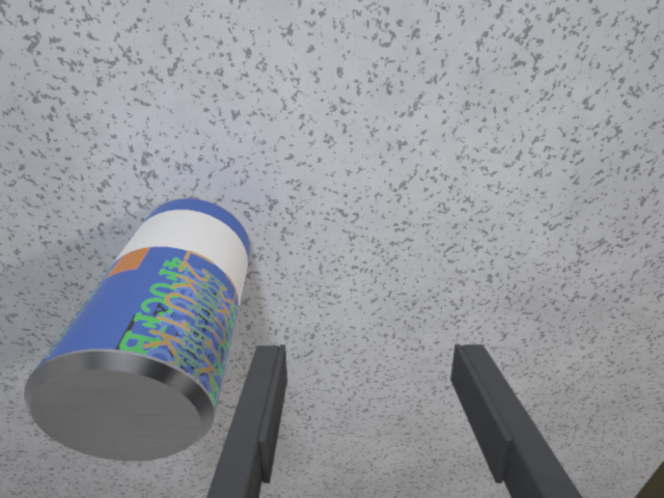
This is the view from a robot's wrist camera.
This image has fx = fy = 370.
The can at (147, 340), left or right of the fingertips, and how much?
[A] 7.5 centimeters left
[B] 7.5 centimeters right
Answer: A
The spot at (50, 419): left or right of the hand?
[A] left
[B] right
Answer: A
Report fingertip-to-spot at (280, 214) range.
[A] 14.0 centimeters
[B] 8.5 centimeters
Answer: A
Can you tell how far the can at (147, 340) is from the camera?
[A] 12.7 centimeters
[B] 7.2 centimeters
[C] 4.1 centimeters
Answer: A
Relative to the gripper, how far over to the left or right is the spot at (334, 491)?
Answer: 0.9 centimeters left
Looking through the wrist camera, do I go up or down to face the spot at (334, 491) head-on?
[A] down
[B] up
Answer: A
